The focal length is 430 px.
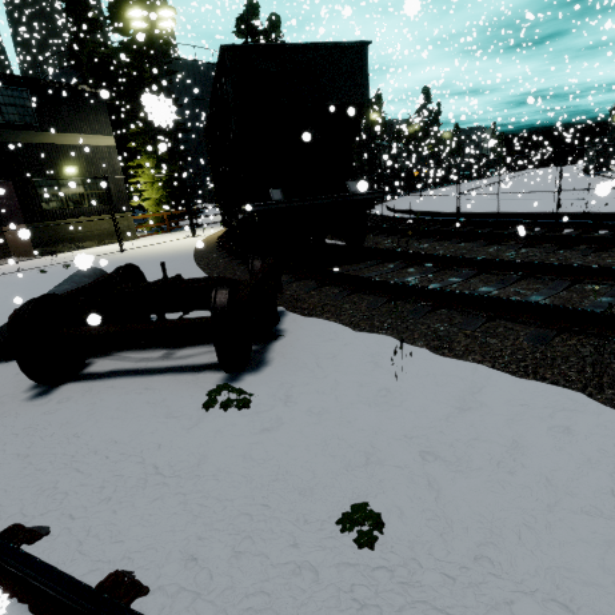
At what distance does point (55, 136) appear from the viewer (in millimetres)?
21702

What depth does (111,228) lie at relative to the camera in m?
24.3

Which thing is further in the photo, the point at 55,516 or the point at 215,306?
the point at 215,306

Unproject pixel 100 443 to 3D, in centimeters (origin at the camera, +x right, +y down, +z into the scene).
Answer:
(-167, 111, 341)

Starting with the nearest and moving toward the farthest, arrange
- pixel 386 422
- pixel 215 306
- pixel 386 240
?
1. pixel 386 422
2. pixel 215 306
3. pixel 386 240

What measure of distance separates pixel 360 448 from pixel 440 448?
0.55 m

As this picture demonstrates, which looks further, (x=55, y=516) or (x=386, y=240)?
(x=386, y=240)

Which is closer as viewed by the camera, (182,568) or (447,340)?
(182,568)

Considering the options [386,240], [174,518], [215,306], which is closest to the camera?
[174,518]

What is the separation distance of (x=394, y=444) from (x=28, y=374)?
151 inches

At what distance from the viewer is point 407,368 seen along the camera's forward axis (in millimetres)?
4184

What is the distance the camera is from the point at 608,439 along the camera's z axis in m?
2.76

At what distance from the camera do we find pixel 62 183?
22100 millimetres

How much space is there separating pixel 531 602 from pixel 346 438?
158 centimetres

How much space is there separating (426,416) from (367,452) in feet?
2.14

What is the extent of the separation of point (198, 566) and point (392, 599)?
922 mm

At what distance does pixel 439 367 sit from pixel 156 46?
22791mm

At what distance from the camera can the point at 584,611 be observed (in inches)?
64.5

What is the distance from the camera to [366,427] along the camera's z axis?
3225 mm

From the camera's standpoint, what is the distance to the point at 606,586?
5.75 feet

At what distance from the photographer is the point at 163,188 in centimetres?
2879

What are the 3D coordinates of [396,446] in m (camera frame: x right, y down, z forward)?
(0.64, 1.00, 2.94)

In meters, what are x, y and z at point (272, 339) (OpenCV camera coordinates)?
(-0.42, 0.42, 5.28)
